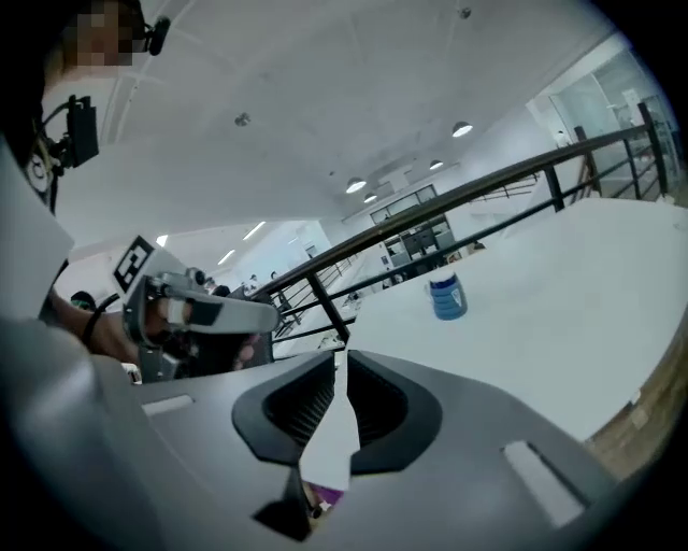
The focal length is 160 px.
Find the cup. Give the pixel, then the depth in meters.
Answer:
[446,297], 0.298 meters

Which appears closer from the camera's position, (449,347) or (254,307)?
(254,307)

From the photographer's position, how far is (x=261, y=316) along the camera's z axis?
0.14 metres

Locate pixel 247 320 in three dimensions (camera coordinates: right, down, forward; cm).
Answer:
(-8.8, 4.4, 13.4)

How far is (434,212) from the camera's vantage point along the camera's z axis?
0.61m

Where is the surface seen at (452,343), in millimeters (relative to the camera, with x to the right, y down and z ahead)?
(200, 132, 254)

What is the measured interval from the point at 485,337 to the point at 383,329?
0.789ft

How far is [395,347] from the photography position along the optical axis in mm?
328

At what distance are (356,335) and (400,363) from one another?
1.260ft

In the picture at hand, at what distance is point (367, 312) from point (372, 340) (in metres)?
0.16

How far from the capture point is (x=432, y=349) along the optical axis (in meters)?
0.27

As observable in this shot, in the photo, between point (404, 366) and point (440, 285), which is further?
point (440, 285)

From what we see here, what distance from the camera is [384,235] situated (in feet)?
2.31

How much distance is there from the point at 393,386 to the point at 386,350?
0.30m

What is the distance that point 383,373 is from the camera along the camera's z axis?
0.236ft

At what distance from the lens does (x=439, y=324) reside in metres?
0.32

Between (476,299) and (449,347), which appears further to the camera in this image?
(476,299)

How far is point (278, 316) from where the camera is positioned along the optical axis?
154 mm
